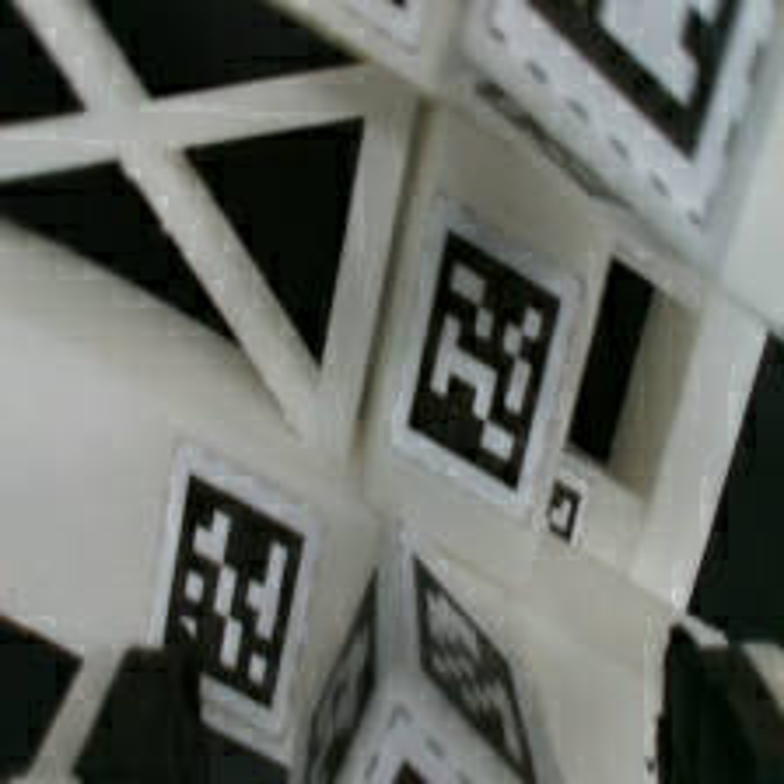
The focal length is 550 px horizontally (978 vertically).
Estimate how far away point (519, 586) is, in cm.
10.0
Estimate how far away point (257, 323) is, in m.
0.10
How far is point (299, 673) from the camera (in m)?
0.10
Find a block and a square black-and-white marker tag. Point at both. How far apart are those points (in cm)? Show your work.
Block: pixel (418, 691), depth ≈ 6.9 cm
Square black-and-white marker tag: pixel (239, 558), depth ≈ 9.7 cm
Difference in the image plane ≈ 3.1 cm
Depth difference = 9.7 − 6.9 = 2.8 cm
Distance = √(difference in the image plane² + depth difference²) = √(3.1² + 2.8²) = 4.2 cm
